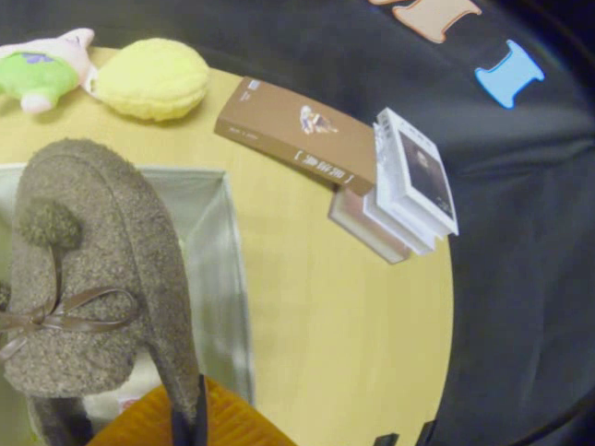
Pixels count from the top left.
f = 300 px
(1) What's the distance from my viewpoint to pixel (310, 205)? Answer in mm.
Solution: About 481 mm.
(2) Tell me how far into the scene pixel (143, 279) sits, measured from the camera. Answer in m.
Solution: The camera is 0.088 m from pixel (143, 279).
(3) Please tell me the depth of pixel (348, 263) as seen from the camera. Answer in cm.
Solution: 47.3 cm.
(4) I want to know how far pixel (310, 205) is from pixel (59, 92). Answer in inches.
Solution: roughly 16.8 in
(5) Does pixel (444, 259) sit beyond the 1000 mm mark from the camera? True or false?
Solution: False.
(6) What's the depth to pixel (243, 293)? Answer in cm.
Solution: The depth is 17.6 cm.
